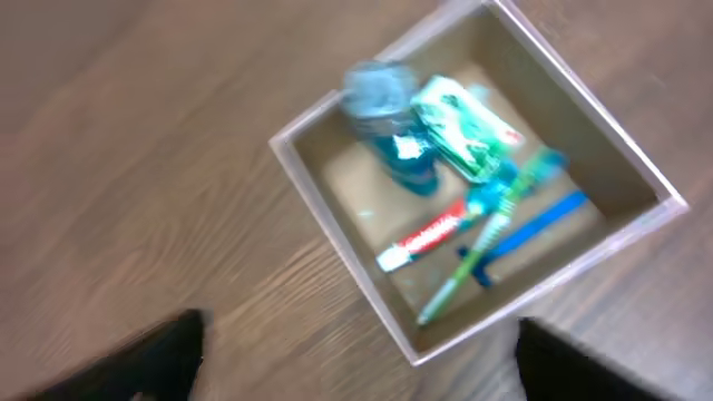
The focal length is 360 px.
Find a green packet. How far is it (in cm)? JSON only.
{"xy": [474, 138], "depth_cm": 30.5}
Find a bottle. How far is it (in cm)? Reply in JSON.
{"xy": [380, 82], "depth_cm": 17.6}
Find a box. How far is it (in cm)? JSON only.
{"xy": [476, 43], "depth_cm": 30.8}
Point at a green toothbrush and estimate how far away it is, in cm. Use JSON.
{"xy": [538, 163], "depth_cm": 30.5}
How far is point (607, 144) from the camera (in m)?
0.232
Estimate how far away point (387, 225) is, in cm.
34.2
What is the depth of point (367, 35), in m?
0.372
